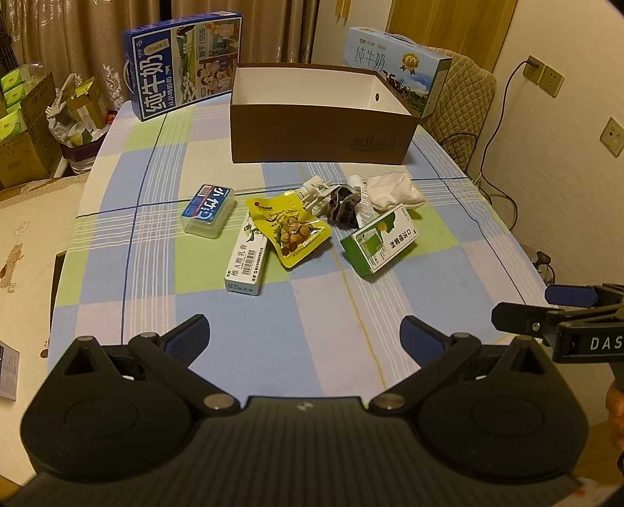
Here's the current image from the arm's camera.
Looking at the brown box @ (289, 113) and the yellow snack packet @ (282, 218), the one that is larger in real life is the brown box.
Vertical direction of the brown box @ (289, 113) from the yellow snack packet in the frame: up
